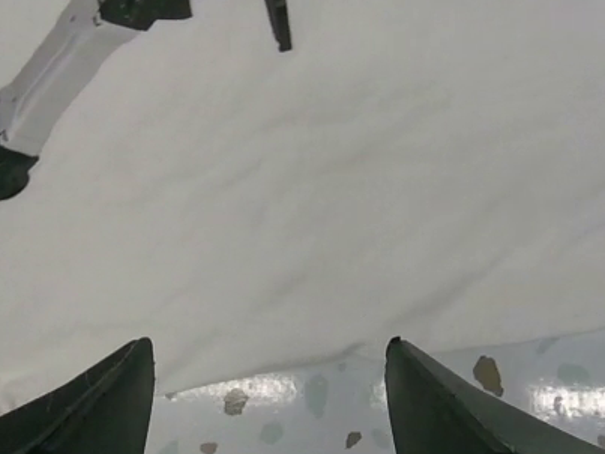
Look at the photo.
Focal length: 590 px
the surface at (305, 245) depth value = 11.5 inches
the surface at (305, 245) to the surface at (460, 403) straight line = 7.7 inches
est. distance the surface at (216, 342) to the surface at (167, 148) = 4.1 inches
